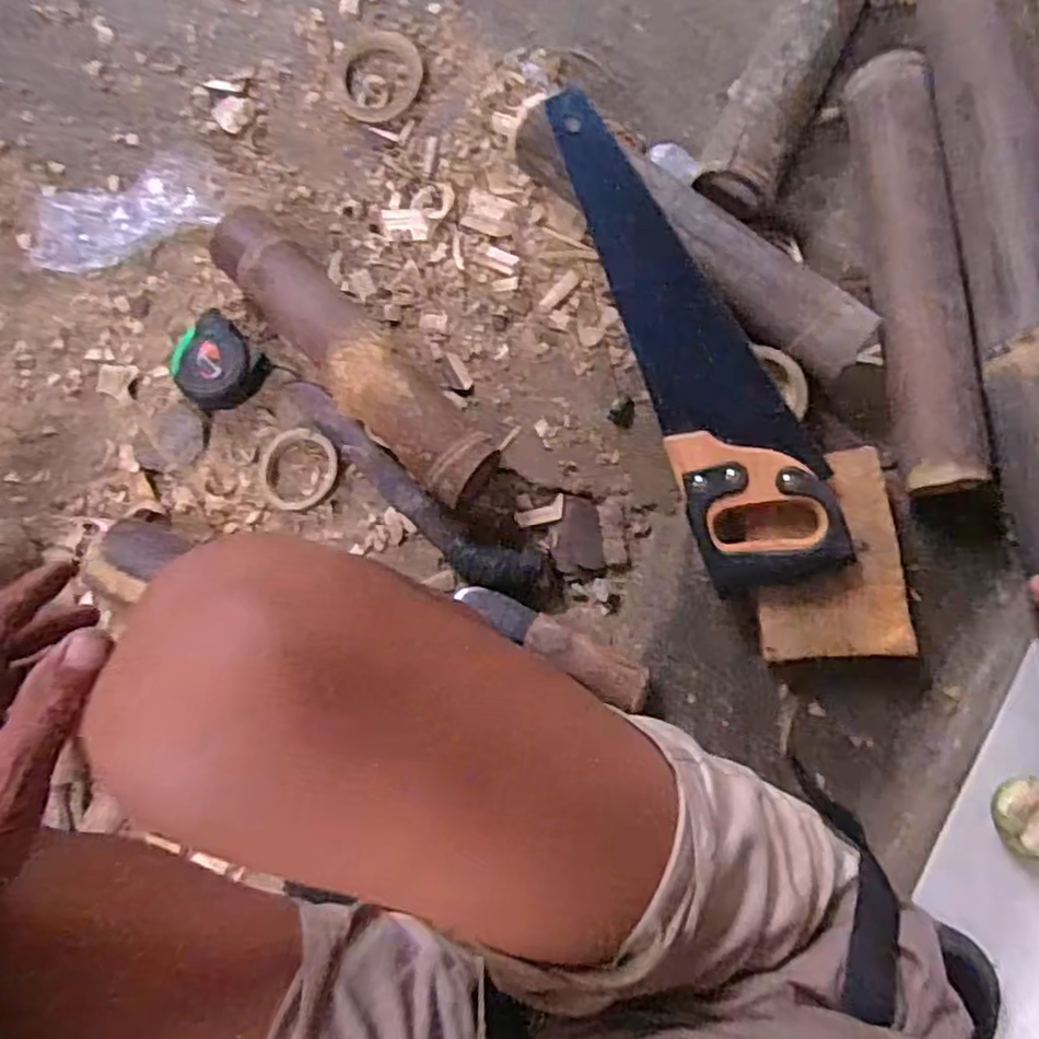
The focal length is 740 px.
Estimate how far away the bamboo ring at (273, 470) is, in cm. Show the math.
Edge pixels: (299, 427), (299, 513)
True size: about 8.3 cm
Size in the image = 513 - 427 = 86 px
Distance from the camera = focal length * true size / size in the image = 740 * 8.3 / 86 = 71.4 cm
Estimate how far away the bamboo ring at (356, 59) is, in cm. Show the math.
Edge pixels: (379, 29), (379, 125)
True size: about 9.6 cm
Size in the image = 125 - 29 = 96 px
Distance from the camera = focal length * true size / size in the image = 740 * 9.6 / 96 = 74.0 cm
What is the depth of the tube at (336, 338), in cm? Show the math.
Edge pixels: (217, 222), (477, 487)
True size: about 34.4 cm
Size in the image = sqrt((477 - 217)^2 + (487 - 222)^2) = 371 px
Distance from the camera = focal length * true size / size in the image = 740 * 34.4 / 371 = 68.6 cm
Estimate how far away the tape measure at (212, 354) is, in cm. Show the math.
Edge pixels: (181, 334), (246, 399)
True size: about 8.9 cm
Size in the image = sqrt((246 - 181)^2 + (399 - 334)^2) = 92 px
Distance from the camera = focal length * true size / size in the image = 740 * 8.9 / 92 = 71.6 cm
